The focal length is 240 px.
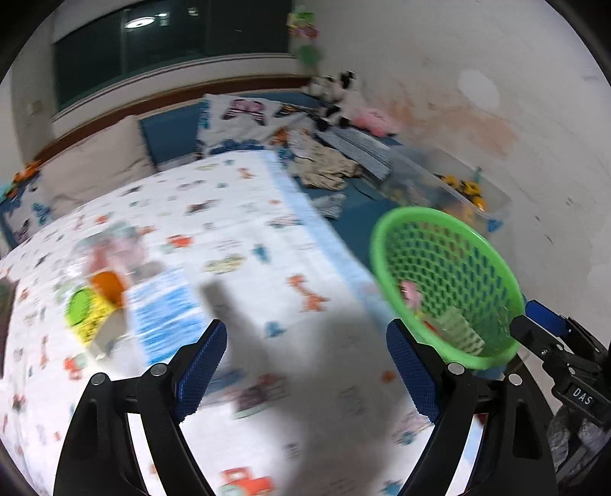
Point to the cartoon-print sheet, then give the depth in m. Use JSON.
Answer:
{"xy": [244, 237], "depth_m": 0.296}

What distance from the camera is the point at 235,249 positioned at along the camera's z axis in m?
0.28

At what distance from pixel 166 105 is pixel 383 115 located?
1.21 metres

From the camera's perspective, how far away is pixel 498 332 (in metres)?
0.26

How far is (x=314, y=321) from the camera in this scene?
222mm

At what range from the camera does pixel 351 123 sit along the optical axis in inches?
40.42

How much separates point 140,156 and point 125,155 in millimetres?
81

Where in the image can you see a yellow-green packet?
[86,313]

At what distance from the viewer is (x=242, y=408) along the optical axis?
0.527 ft

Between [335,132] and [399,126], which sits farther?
[335,132]

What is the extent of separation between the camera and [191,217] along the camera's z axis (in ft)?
1.05

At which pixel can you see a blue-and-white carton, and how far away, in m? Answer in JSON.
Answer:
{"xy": [164, 317], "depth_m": 0.147}

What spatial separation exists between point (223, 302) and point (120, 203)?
343 millimetres

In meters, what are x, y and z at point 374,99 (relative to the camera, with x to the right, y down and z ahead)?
(0.373, -0.865, 1.015)

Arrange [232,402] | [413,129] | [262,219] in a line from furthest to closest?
[413,129] > [262,219] > [232,402]

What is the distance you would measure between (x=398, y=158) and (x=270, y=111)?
671 mm

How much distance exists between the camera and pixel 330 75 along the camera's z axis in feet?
3.76

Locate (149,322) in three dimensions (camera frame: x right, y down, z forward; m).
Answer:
(-0.115, 0.047, 0.142)

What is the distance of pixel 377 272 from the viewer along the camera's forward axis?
246 millimetres

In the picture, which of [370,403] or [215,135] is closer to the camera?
[370,403]
